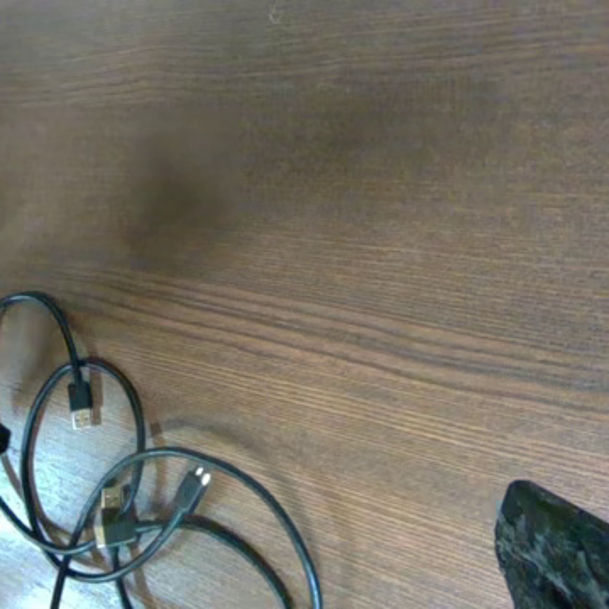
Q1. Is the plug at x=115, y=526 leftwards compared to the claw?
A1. Yes.

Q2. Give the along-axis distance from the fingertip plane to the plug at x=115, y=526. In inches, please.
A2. I'd say 7.3 in.

